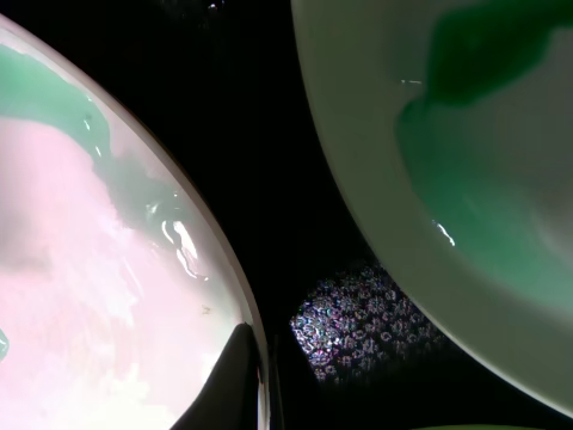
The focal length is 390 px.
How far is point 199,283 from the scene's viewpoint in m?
0.093

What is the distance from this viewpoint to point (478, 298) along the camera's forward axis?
0.084m

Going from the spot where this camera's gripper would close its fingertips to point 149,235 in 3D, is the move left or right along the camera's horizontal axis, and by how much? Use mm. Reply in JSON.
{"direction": "left", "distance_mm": 24}

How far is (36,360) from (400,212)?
0.108 meters

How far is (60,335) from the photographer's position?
0.335 ft

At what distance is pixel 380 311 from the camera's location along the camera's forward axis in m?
0.099

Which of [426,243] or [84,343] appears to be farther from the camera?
[84,343]

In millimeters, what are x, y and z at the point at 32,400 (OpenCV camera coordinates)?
(-77, 57, 111)

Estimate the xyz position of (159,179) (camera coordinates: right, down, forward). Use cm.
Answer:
(-2.8, -0.8, 8.3)

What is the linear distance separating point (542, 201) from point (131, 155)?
0.083 meters

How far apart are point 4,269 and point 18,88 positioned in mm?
48

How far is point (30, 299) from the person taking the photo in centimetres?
9.9

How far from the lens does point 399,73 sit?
0.232ft

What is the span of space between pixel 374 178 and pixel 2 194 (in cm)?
8.6

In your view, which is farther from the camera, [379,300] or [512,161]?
[379,300]

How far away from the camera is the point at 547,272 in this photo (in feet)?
0.271

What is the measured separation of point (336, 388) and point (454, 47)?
89mm

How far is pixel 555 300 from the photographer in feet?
0.276

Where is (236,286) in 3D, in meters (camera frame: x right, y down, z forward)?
(-0.012, 0.017, 0.091)

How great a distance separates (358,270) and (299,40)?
0.053 m

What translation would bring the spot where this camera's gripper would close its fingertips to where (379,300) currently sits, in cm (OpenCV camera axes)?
(3.1, -1.3, 0.3)

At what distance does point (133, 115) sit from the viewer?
0.080 m

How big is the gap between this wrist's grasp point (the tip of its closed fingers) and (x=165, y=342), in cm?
2.5

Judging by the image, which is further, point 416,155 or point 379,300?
point 379,300
